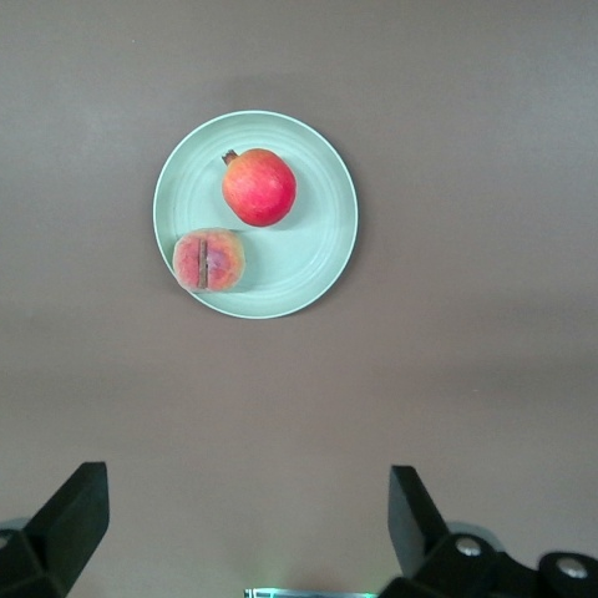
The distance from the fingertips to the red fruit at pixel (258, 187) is 361 millimeters.
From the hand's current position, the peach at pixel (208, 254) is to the left.
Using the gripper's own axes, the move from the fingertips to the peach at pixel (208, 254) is 65 millimeters left, 68 millimeters up and 347 millimeters forward.
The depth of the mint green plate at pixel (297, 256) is 550 millimeters.
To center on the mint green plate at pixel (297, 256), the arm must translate right.
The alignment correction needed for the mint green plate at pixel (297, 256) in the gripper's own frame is 29 millimeters right and 65 millimeters up.
